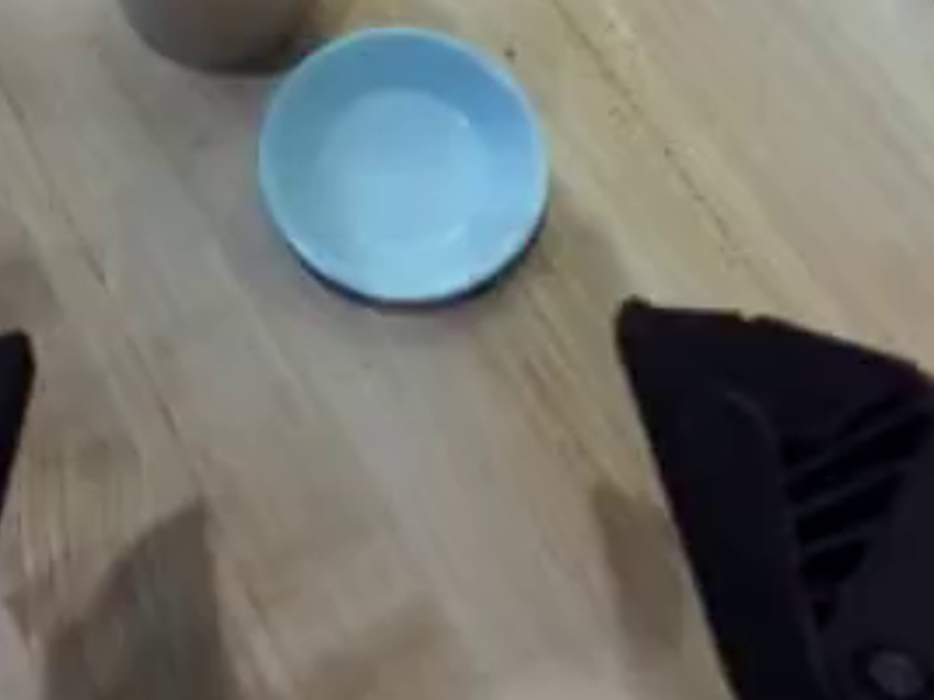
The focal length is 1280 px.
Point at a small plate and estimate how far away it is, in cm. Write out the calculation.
Pixel: (407, 162)
Opposite edges: (260, 166), (547, 166)
Size in the image = 547 - 260 = 287 px
True size ≈ 7.8 cm
Distance = focal length · true size / size in the image = 1280 · 7.8 / 287 = 34.8 cm
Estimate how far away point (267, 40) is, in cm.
35.6
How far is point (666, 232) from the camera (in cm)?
35.6
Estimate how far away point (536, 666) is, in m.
0.318
